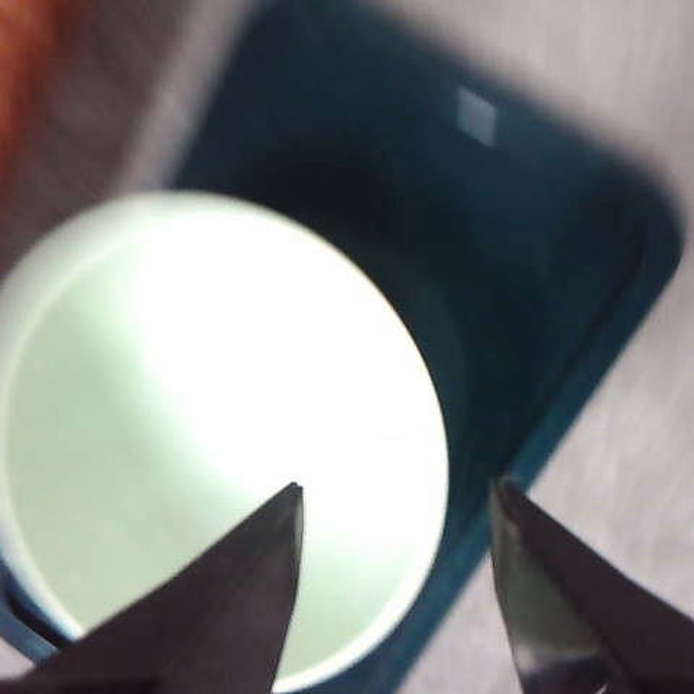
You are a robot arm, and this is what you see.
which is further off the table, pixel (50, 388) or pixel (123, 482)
pixel (50, 388)
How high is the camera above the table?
about 22.6 centimeters
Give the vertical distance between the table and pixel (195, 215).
about 4.6 centimeters
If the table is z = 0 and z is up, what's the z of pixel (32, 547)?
about 6.0 centimeters
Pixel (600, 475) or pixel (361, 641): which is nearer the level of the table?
pixel (600, 475)
